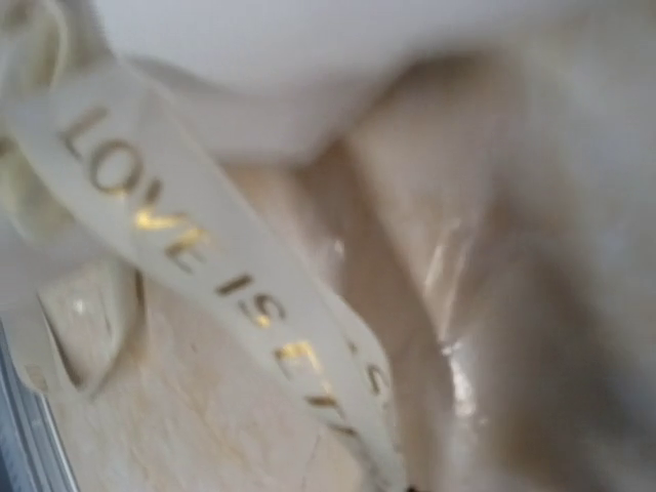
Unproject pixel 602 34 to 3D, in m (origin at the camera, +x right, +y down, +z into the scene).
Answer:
(0.054, -0.041, 0.090)

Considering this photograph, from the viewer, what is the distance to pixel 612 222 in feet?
0.300

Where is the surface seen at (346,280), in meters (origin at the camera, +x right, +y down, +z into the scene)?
(0.006, 0.009, 0.135)

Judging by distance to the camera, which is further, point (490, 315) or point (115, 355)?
point (115, 355)

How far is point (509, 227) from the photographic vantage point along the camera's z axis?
105 millimetres

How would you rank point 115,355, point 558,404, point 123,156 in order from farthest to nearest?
point 115,355 → point 558,404 → point 123,156

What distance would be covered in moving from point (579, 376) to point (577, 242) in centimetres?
2.7

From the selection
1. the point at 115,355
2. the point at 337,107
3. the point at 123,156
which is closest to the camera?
the point at 123,156

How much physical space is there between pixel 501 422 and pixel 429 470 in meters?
0.024

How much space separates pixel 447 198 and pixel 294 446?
87 mm

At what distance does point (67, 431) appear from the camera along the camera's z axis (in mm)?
273

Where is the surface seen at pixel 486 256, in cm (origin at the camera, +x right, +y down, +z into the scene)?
(3.5, 0.2, 10.9)

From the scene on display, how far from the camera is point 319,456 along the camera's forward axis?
14.3 centimetres

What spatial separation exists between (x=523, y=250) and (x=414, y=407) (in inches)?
1.83

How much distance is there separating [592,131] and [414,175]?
0.042 m

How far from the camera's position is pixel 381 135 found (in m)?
0.127

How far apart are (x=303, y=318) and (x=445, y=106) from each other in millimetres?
62

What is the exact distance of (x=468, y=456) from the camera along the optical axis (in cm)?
11.3

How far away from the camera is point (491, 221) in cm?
10.8

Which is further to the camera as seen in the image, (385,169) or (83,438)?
(83,438)

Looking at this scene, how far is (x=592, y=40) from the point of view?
9.2 centimetres

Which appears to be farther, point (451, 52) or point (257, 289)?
point (451, 52)

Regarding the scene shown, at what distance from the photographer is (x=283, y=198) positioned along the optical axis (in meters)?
0.150
